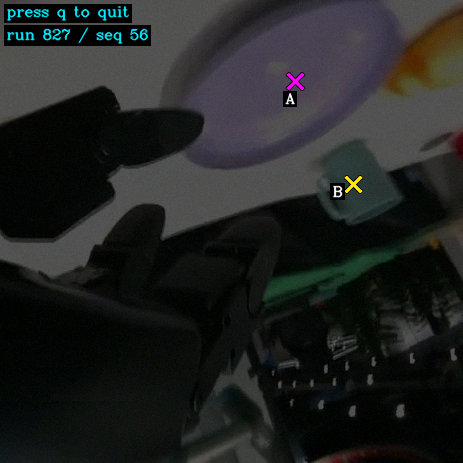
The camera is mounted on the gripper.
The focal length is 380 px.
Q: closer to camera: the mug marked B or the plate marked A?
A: the plate
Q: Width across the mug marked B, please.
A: 3.7 inches
